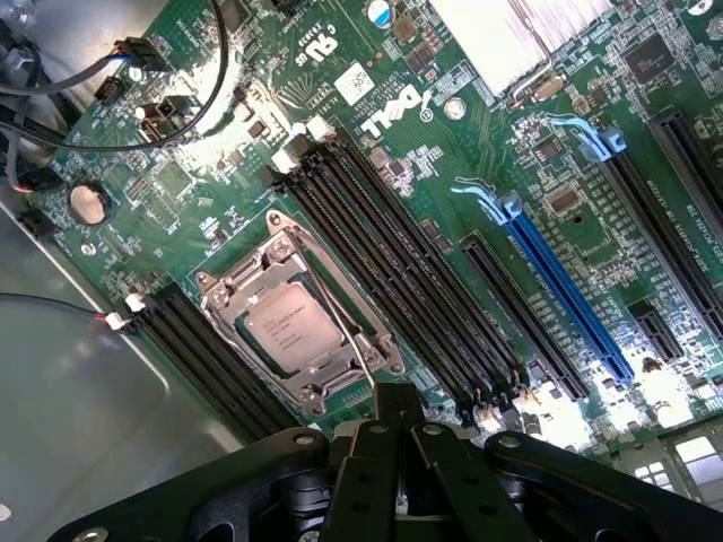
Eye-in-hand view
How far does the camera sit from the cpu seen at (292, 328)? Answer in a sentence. From where the picture was taken, the cpu seen at (292, 328) is about 22.1cm away.
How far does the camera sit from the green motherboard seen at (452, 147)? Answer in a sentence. From where the picture was taken, the green motherboard seen at (452, 147) is about 18.0cm away.
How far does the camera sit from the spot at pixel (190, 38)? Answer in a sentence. From where the picture was taken, the spot at pixel (190, 38) is about 18.7cm away.
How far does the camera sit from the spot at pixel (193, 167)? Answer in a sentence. From where the picture was taken, the spot at pixel (193, 167) is about 21.0cm away.
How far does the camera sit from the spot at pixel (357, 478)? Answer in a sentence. From where the picture was taken, the spot at pixel (357, 478) is about 8.5cm away.
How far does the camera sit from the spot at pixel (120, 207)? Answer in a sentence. From where the picture was taken, the spot at pixel (120, 207) is about 22.9cm away.
